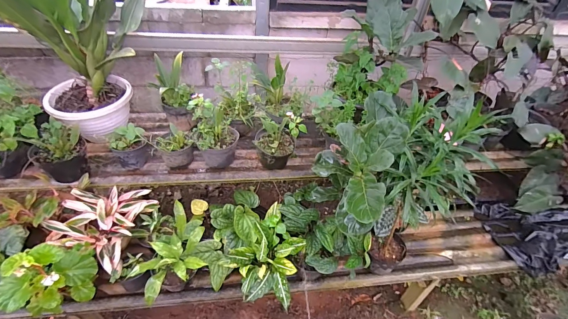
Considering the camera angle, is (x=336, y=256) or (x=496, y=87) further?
(x=496, y=87)

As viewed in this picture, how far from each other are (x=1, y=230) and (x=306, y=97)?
129.1 cm

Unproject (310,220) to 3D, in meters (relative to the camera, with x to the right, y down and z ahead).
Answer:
(0.104, 0.242, 1.160)

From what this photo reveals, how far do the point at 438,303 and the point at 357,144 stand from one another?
127.7 centimetres

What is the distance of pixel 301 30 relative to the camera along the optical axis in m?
1.786

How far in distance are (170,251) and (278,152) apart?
567 mm

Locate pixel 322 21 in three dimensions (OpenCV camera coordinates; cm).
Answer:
(23.0, -83.3, 175.3)

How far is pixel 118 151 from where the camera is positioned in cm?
116.5

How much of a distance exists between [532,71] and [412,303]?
1.377 m

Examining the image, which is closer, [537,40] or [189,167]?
[189,167]

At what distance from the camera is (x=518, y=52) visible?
1471 mm

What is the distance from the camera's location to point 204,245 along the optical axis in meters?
1.181

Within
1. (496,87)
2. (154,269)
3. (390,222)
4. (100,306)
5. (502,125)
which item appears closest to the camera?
(154,269)

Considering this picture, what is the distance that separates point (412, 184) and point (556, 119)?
51.57 inches

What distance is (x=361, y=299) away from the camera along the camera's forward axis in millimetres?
1669

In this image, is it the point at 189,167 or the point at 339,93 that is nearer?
the point at 189,167

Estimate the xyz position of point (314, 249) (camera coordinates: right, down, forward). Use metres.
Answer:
(0.112, 0.338, 1.086)

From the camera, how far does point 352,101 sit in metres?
1.332

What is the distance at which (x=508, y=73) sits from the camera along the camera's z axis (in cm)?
137.6

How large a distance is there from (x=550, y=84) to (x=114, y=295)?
103.36 inches

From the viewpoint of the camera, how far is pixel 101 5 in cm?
108.5

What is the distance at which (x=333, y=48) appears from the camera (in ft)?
4.519

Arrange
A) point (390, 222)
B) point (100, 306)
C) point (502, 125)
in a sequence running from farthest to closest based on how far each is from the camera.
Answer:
point (502, 125) → point (390, 222) → point (100, 306)
